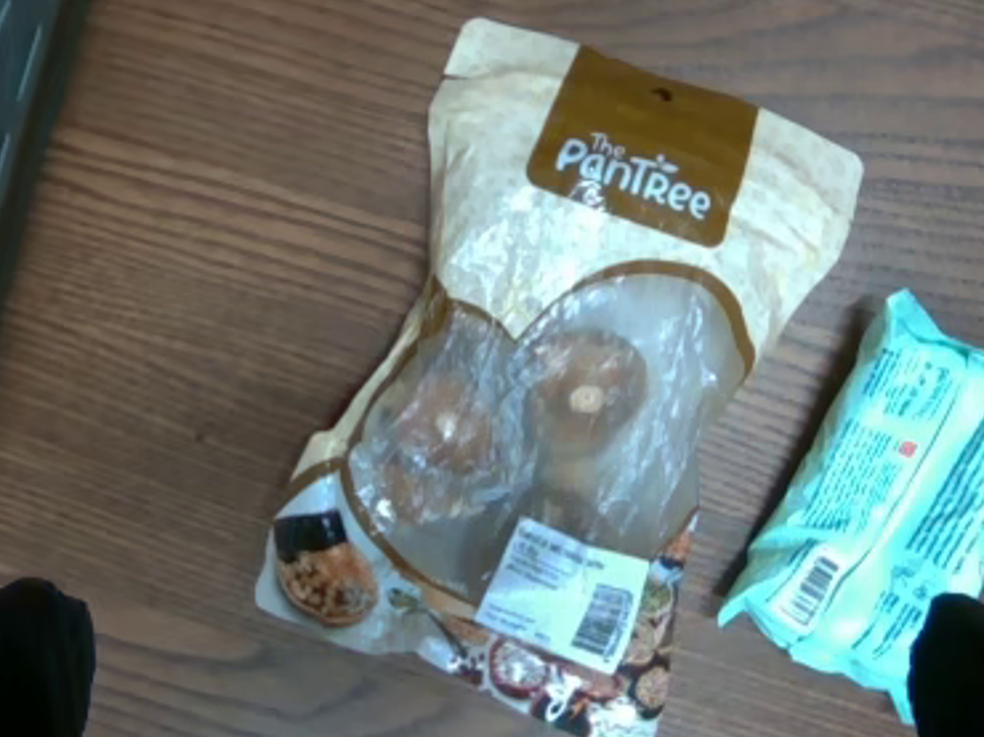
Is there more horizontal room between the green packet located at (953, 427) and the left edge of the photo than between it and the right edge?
Yes.
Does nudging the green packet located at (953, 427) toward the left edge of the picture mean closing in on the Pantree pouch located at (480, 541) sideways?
Yes.
